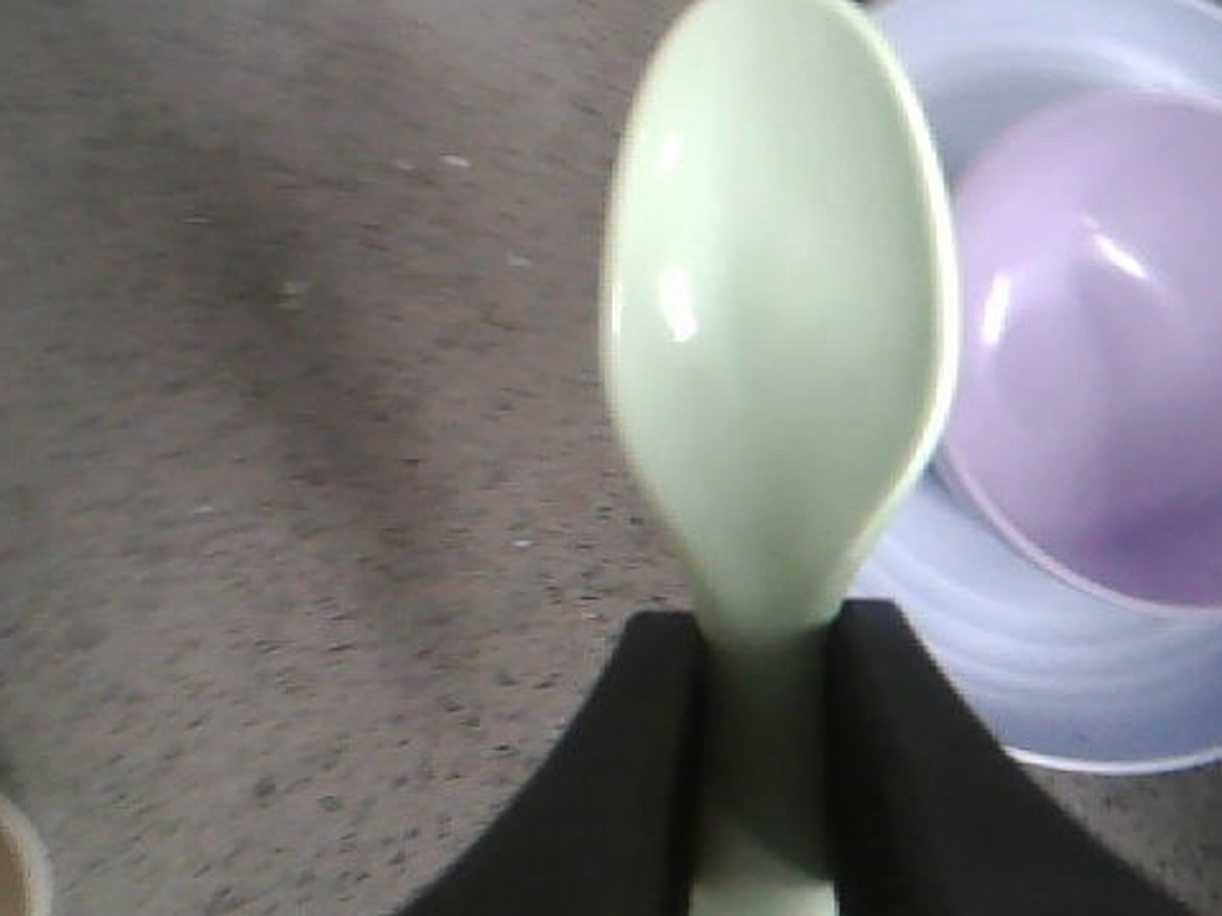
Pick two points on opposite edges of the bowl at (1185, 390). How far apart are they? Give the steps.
True size ≈ 13.0 cm
Edges: (1173, 614), (1202, 99)
Size in pixels = √((1202 - 1173)² + (614 - 99)²) = 516 px
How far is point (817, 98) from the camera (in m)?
0.124
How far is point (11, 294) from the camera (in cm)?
31.3
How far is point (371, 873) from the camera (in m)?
0.299
